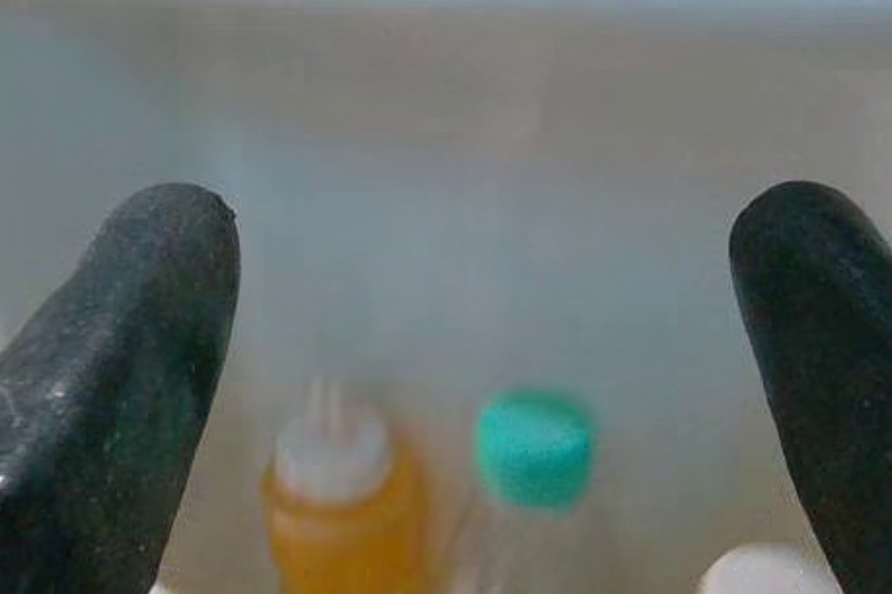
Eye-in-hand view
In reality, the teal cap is 2.6 cm wide.
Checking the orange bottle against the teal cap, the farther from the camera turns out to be the orange bottle.
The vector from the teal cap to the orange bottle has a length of 9.3 cm.
